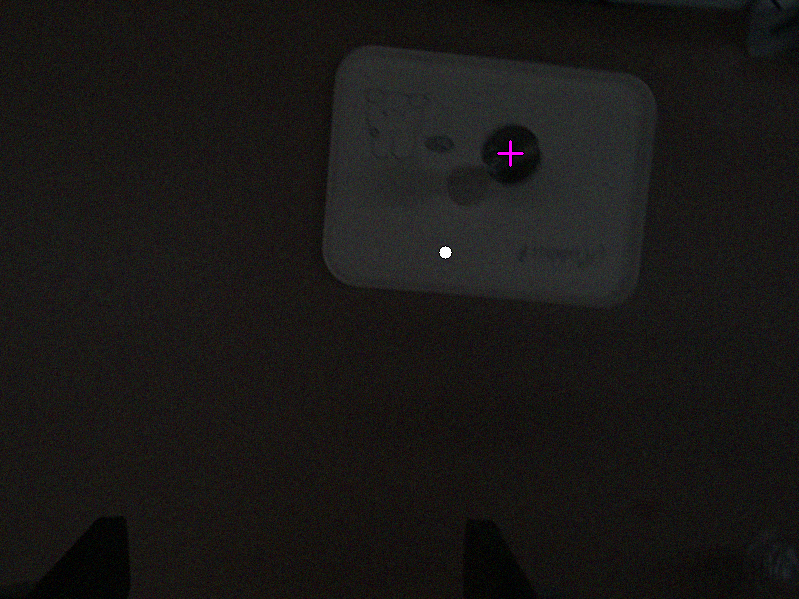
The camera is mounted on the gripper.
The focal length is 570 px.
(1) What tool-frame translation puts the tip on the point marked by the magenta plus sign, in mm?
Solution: 144 to the right; 178 up; 281 forward
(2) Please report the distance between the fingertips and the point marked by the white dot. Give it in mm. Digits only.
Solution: 427
